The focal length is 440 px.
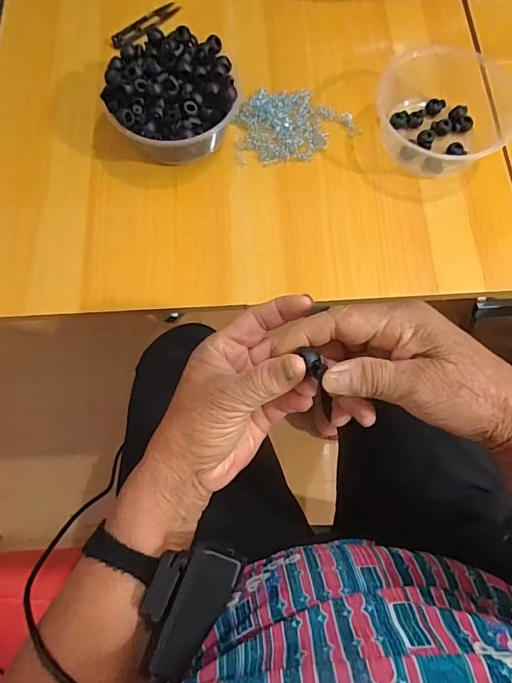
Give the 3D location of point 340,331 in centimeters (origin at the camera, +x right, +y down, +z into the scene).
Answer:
(5.0, -0.6, 26.2)

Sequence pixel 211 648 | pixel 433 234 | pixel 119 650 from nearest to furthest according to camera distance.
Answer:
1. pixel 119 650
2. pixel 211 648
3. pixel 433 234

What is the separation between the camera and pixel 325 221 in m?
0.47

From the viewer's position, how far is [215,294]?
451 millimetres

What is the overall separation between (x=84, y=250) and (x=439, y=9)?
0.53 metres

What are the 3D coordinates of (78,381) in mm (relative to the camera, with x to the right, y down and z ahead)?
(-385, 88, 948)

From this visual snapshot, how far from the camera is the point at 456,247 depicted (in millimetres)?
458

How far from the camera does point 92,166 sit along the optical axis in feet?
1.64

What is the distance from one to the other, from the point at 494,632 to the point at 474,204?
400mm

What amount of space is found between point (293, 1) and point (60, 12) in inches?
11.93

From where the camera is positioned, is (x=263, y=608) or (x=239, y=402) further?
(x=263, y=608)

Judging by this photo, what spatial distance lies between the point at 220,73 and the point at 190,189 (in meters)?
0.12

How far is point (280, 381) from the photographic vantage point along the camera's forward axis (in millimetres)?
264

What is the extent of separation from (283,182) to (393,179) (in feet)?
0.40

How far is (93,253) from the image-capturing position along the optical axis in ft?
1.52

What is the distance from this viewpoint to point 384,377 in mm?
246

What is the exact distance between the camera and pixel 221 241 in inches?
18.33

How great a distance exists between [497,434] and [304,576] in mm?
169

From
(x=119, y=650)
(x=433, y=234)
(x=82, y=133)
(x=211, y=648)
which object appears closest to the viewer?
(x=119, y=650)

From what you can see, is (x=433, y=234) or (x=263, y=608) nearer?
(x=263, y=608)

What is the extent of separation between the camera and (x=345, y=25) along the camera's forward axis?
1.826 feet

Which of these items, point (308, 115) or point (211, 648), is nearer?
point (211, 648)

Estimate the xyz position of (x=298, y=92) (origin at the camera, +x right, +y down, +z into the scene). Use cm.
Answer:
(4.9, -29.1, 51.1)
